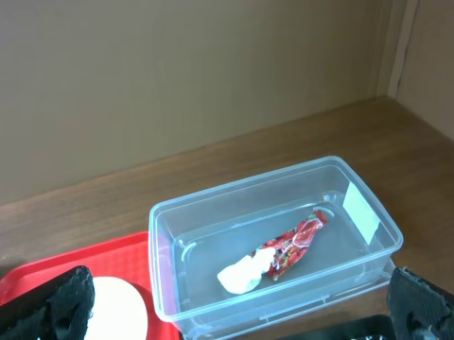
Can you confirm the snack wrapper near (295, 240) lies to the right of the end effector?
Yes.

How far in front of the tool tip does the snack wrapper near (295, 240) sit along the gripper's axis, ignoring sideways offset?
0.322 m.

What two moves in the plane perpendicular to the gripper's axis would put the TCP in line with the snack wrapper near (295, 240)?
Right by 0.085 m and down by 0.232 m.

